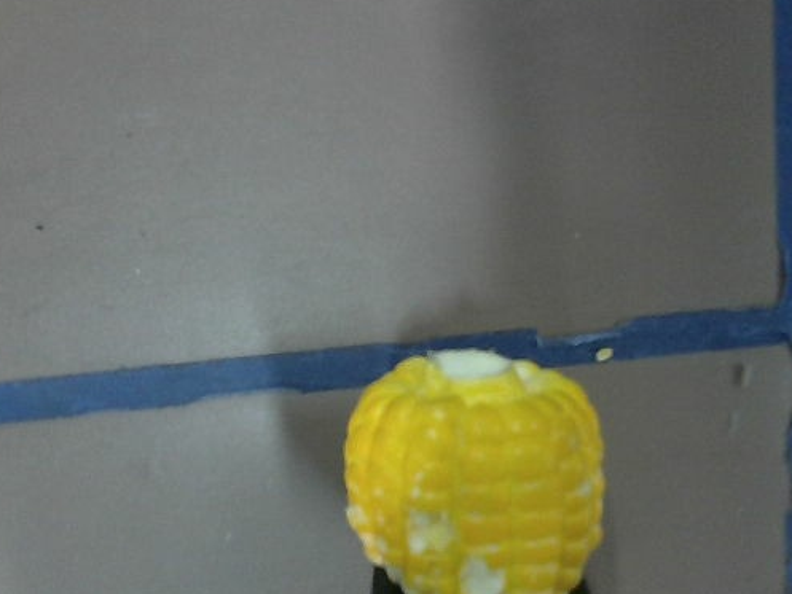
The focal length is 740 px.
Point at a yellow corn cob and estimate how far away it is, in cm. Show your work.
Location: (475, 483)
Edge pixels: (352, 526), (599, 526)
Size in pixels = 599 - 352 = 247 px
Real size ≈ 4.3 cm
Depth = focal length · real size / size in pixels = 740 · 4.3 / 247 = 12.9 cm
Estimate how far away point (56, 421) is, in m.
0.17
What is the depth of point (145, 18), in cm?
15.9
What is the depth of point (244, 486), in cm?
17.9
